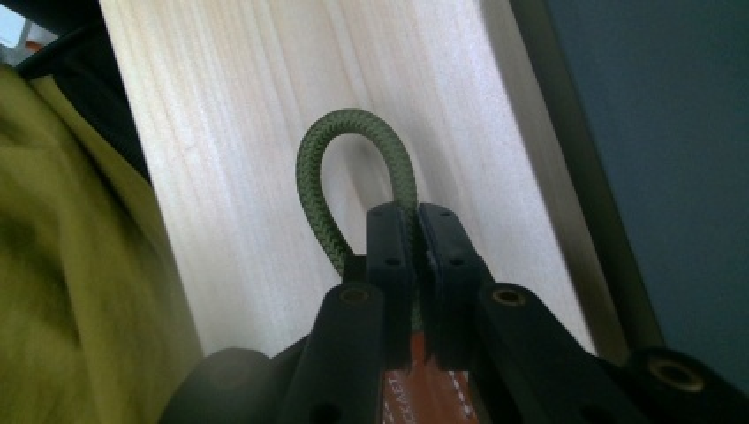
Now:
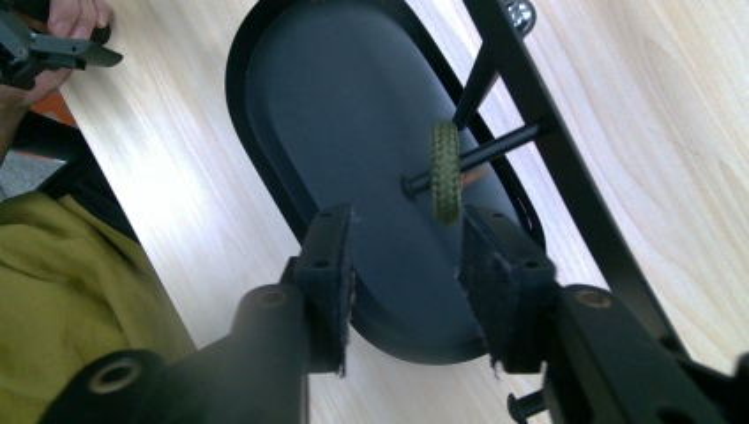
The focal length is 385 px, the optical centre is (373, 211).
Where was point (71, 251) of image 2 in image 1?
[21, 170]
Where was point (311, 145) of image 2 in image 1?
[654, 5]
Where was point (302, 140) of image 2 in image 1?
out of view
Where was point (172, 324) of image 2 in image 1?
[178, 345]
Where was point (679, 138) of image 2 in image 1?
out of view
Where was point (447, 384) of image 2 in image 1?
out of view
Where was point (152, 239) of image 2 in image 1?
[176, 173]
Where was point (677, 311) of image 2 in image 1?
out of view
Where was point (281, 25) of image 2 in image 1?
out of view
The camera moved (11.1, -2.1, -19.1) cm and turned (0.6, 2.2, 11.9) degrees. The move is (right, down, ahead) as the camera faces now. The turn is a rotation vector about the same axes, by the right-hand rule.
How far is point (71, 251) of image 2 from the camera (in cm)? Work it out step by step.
In image 1: (21, 170)
Lens distortion: small
Corrected for the turn = (21, 170) rotated by (-0.6, -2.2, -11.9) degrees = (-8, 250)
Disparity in x = -8 − 71 = -79 px
Pixels from centre = -8 − 373 = -381 px
Depth = (focal length × move right − pixels from centre × move ahead) ÷ disparity = (385 × 11.1 − (-381) × (-19.1)) ÷ (-79) = (4273.5 − 7277.1) ÷ (-79) = -3003.6 ÷ (-79) = 38.0 cm
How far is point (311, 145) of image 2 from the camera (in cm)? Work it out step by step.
In image 1: (654, 5)
Lens distortion: small
Corrected for the turn = (654, 5) rotated by (-0.6, -2.2, -11.9) degrees = (584, -35)
Disparity in x = 584 − 311 = 273 px
Pixels from centre = 584 − 373 = 211 px
Depth = (focal length × move right − pixels from centre × move ahead) ÷ disparity = (385 × 11.1 − 211 × (-19.1)) ÷ 273 = (4273.5 − (-4030.1)) ÷ 273 = 8303.6 ÷ 273 = 30.4 cm
